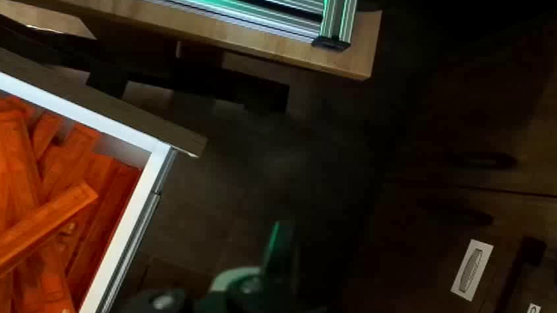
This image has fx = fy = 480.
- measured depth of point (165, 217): 126.8 centimeters
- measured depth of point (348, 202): 133.5 centimeters
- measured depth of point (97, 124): 49.3 centimeters
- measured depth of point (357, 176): 134.3 centimeters
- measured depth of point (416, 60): 138.4 centimeters
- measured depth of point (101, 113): 48.6 centimeters
